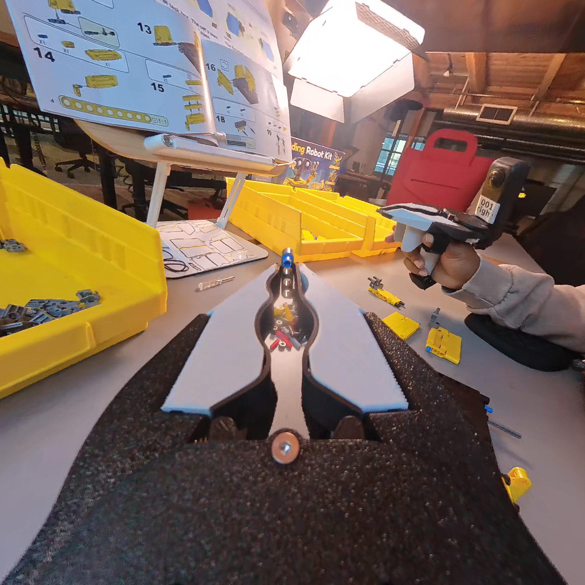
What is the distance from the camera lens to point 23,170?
0.912 ft

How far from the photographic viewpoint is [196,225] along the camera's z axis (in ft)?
1.556

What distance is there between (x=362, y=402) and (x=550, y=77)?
22.687 feet

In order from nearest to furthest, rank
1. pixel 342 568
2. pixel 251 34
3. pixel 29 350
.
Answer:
1. pixel 342 568
2. pixel 29 350
3. pixel 251 34

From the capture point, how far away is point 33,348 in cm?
15.1

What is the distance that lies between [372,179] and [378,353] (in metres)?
4.536

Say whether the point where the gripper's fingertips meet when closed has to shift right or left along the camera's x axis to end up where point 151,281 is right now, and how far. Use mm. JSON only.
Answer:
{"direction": "left", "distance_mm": 130}

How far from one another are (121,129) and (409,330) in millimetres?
416

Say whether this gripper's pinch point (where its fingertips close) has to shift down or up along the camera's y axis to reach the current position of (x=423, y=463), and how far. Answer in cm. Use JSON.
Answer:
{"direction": "down", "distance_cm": 4.9}

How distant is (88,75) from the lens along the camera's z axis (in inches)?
8.94

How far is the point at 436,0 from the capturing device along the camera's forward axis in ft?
10.045

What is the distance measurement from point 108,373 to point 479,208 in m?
0.506

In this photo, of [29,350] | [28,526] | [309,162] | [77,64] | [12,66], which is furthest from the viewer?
[12,66]

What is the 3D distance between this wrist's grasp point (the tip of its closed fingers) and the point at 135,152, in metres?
0.245

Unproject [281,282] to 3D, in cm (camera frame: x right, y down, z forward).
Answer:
(-0.6, -0.6, 13.6)

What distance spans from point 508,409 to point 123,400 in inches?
13.96

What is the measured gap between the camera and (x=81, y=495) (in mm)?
48

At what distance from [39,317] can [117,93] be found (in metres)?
0.223

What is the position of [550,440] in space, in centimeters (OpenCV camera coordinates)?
(25.1, 14.4, 23.9)

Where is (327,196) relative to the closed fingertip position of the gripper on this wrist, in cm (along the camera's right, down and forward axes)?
(11.5, -30.3, 65.5)

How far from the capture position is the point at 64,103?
0.216 metres

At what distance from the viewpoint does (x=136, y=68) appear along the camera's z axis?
0.251 meters

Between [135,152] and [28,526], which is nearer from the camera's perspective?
[28,526]

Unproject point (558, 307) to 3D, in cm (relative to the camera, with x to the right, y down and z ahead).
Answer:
(37.7, 2.1, 34.8)

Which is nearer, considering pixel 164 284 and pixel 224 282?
pixel 164 284

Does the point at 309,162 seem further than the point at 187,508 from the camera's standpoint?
Yes

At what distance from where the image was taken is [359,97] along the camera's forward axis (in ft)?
2.276
